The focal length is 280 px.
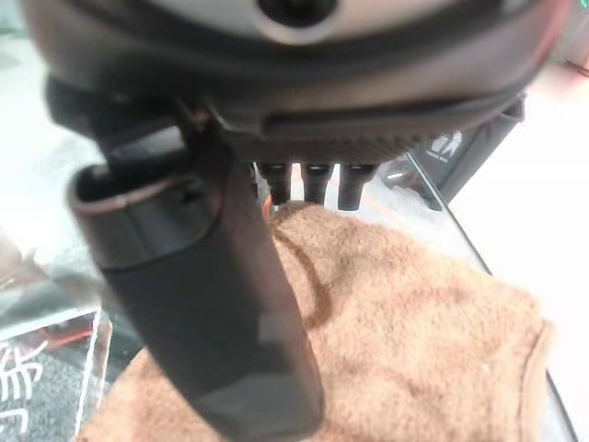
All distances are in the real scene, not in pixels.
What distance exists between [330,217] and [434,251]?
68mm

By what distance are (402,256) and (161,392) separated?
0.141 metres

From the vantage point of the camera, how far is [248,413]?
0.268ft

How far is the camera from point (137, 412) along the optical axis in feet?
0.351

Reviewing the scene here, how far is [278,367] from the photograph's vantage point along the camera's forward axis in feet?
0.259

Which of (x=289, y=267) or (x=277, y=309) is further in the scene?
(x=289, y=267)

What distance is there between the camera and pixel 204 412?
0.250 ft

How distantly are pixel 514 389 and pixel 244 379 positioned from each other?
5.80 inches

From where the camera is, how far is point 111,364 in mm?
150

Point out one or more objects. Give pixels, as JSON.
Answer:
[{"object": "brown cloth", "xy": [414, 322]}]

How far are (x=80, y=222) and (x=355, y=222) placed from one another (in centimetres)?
15.5

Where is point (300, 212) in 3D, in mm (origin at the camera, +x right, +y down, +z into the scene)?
(5, -12, 188)

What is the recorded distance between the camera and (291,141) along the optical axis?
0.071 metres

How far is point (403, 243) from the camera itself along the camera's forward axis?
0.568 ft

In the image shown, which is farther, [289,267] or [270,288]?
[289,267]

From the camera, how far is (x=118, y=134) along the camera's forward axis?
5.1 centimetres

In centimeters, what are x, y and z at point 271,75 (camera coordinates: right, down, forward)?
(-0.4, -2.7, 4.9)

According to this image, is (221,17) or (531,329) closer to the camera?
(221,17)
